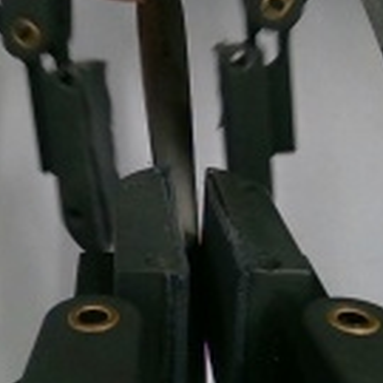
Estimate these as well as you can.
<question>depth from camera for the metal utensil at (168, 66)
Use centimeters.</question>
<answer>About 14.1 cm from the camera.</answer>
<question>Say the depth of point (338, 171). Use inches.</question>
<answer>8.5 in.</answer>
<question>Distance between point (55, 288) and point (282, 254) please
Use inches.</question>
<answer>Roughly 4.9 in.</answer>
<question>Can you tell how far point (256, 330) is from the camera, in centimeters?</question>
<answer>The camera is 7.6 cm from point (256, 330).</answer>
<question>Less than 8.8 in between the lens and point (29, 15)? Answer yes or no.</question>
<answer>Yes</answer>
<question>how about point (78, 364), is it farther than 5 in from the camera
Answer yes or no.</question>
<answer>No</answer>
